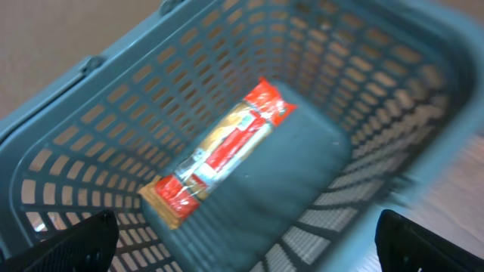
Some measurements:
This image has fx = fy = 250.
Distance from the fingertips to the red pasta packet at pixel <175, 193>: 33.9 centimetres.
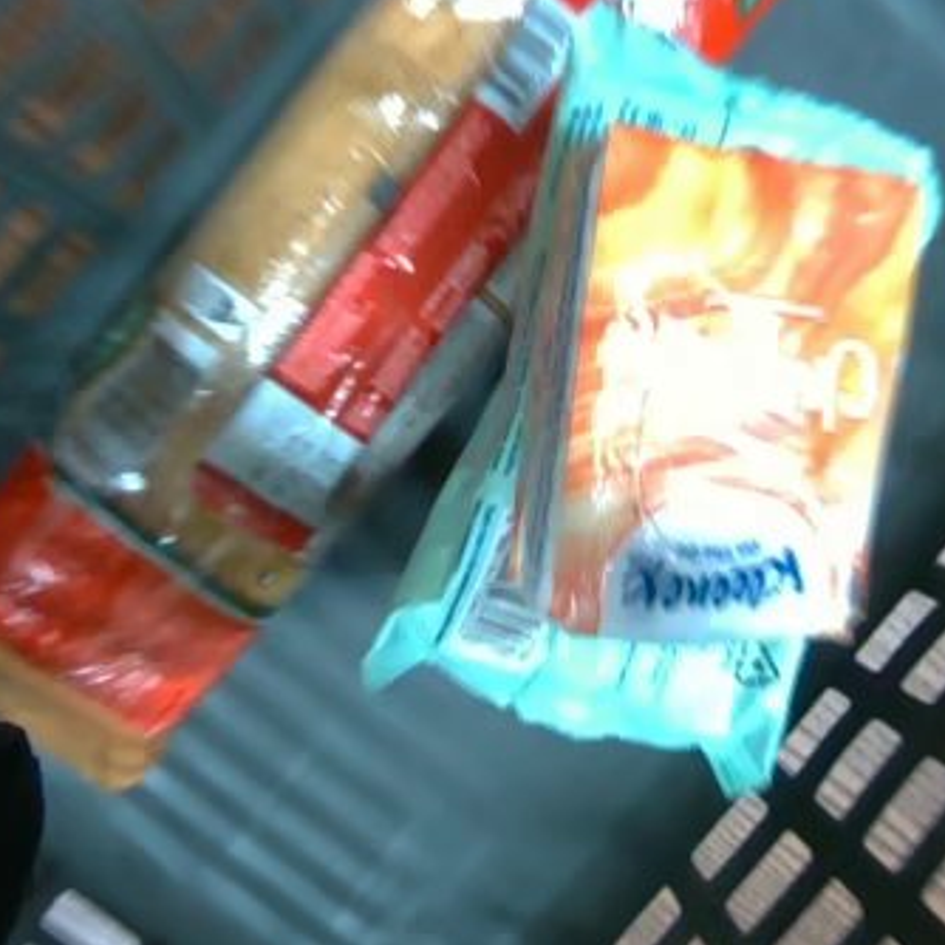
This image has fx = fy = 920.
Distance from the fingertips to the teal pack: 8.4 centimetres.
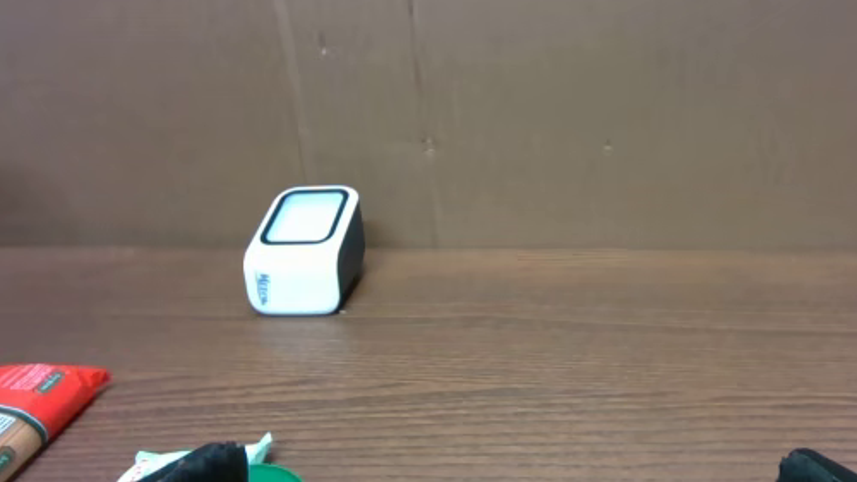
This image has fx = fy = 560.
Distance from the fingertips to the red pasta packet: 43.1 centimetres.
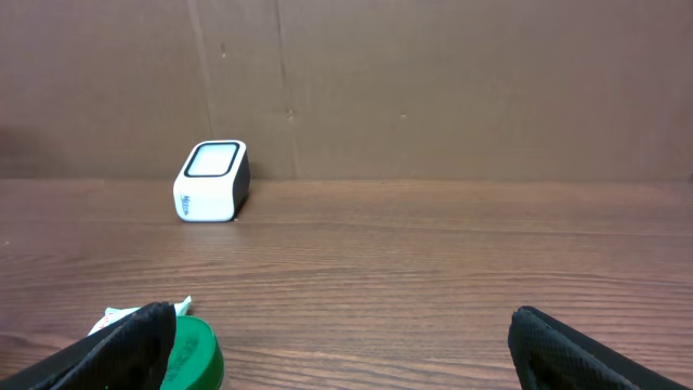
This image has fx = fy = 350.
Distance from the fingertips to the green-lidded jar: 15.4 centimetres.
